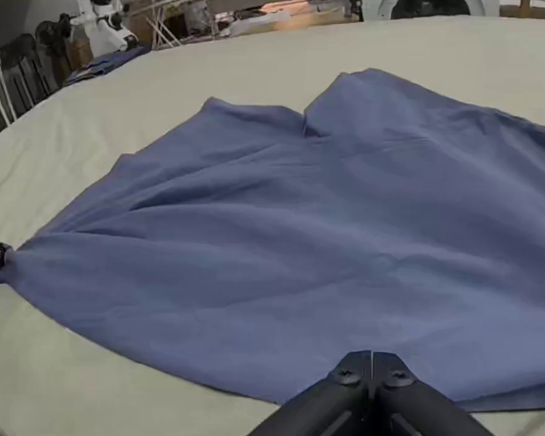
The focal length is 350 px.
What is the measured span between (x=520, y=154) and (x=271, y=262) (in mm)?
224

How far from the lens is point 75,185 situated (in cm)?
42.9

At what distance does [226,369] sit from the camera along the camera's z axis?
188 millimetres

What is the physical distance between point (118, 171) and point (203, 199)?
0.535ft

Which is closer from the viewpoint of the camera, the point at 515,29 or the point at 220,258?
the point at 220,258

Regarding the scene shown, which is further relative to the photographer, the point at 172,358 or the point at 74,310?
the point at 74,310

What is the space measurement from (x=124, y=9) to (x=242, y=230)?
19.148 ft

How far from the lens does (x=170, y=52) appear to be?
3.657ft

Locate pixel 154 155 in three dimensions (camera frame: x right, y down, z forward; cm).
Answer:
(-14.3, -7.1, 40.6)

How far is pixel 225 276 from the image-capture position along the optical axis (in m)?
0.238

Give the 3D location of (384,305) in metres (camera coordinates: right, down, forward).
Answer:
(0.062, 0.050, 0.188)

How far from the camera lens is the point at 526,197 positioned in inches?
8.10

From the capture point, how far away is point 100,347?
0.223 meters

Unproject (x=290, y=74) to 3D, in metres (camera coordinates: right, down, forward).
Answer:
(0.022, -0.247, 0.575)

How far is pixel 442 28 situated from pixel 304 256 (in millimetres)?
790

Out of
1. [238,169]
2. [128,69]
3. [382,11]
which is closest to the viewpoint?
[238,169]

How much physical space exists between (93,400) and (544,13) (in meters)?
2.617

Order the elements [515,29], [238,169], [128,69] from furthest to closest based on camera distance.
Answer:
[128,69] > [515,29] > [238,169]

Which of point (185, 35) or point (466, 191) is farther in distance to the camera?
point (185, 35)

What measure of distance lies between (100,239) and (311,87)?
0.354 metres

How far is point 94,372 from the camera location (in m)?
0.208

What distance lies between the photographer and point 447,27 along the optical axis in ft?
2.334

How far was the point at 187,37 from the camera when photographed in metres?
5.140
